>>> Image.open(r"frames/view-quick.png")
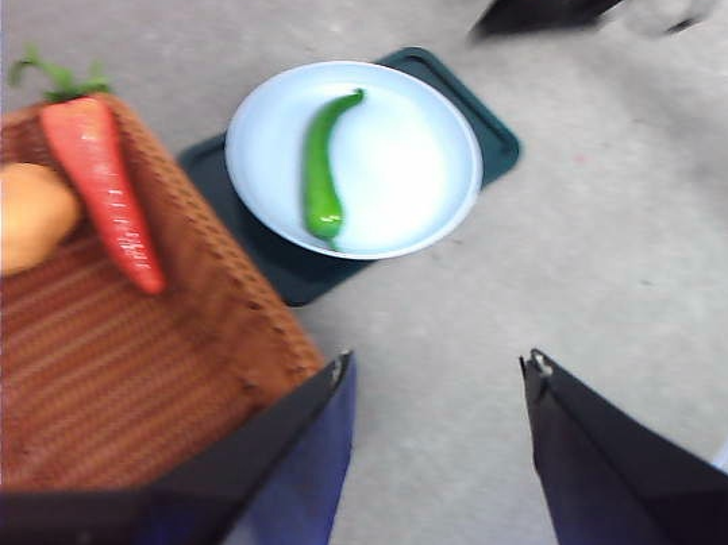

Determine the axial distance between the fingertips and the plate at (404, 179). 390 millimeters
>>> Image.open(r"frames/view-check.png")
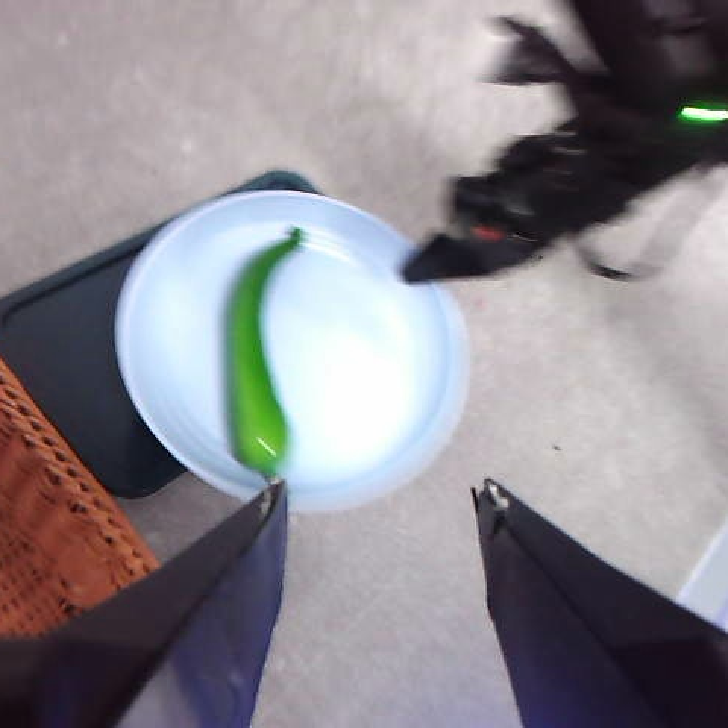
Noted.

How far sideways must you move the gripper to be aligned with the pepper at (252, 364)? Left by 71 millimeters
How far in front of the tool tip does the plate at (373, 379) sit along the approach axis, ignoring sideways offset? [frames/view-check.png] 266 millimeters
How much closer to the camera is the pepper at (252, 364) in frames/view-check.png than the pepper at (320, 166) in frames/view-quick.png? 113 millimeters
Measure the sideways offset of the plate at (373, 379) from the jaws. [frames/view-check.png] Left by 6 millimeters
